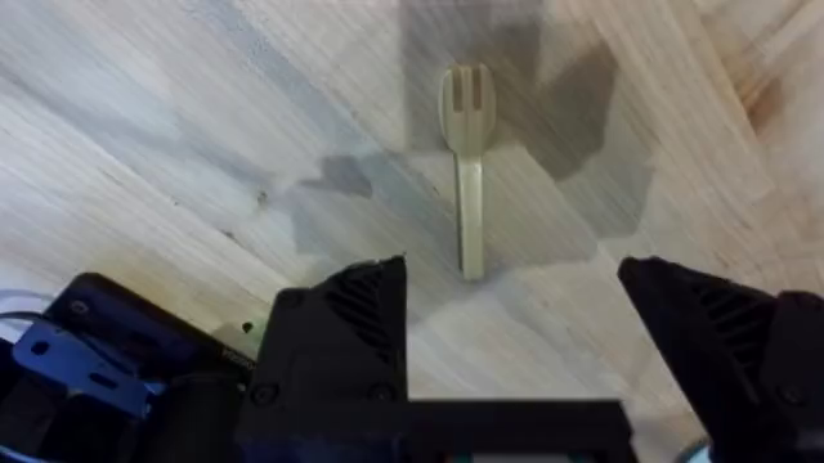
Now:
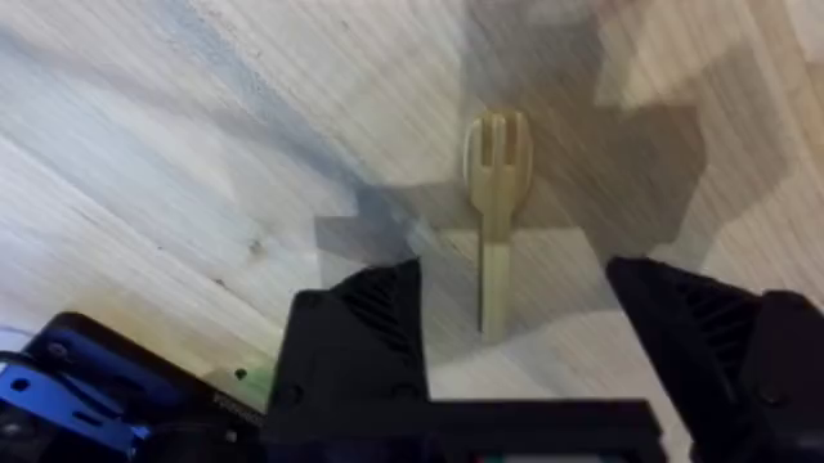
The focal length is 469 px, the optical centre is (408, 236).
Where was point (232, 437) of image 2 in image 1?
[242, 388]
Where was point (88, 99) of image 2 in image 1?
[117, 65]
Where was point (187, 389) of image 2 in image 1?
[199, 343]
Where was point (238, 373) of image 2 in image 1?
[245, 327]
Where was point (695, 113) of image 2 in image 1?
[621, 60]
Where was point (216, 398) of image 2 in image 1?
[225, 352]
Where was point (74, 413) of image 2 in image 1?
[90, 375]
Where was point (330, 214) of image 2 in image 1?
[327, 162]
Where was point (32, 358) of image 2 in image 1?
[54, 319]
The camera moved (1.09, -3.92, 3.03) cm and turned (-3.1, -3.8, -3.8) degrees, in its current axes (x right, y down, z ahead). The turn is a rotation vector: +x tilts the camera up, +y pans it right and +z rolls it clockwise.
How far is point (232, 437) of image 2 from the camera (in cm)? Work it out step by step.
Match in image 1: (242, 388)
Lens distortion: small
Without the rotation = (242, 388) rotated by (3.1, 3.8, 3.8) degrees = (270, 348)
Shift in y = 348 - 437 = -89 px
Pixels from centre = 348 - 236 = 112 px
Depth = (focal length * move down - pixels from centre * move ahead) / shift = (469 * (-3.92) - 112 * 3.03) / (-89) = (-1838.48 - 339.36) / (-89) = -2177.84 / (-89) = 24.5 cm
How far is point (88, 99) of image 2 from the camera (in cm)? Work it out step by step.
Match in image 1: (117, 65)
Lens distortion: small
Without the rotation = (117, 65) rotated by (3.1, 3.8, 3.8) degrees = (165, 25)
Shift in x = 165 - 88 = 77 px
Pixels from centre = 165 - 408 = -243 px
Depth = (focal length * move right - pixels from centre * move ahead) / shift = (469 * 1.09 - (-243) * 3.03) / 77 = (511.21 - (-736.29)) / 77 = 1247.5 / 77 = 16.2 cm
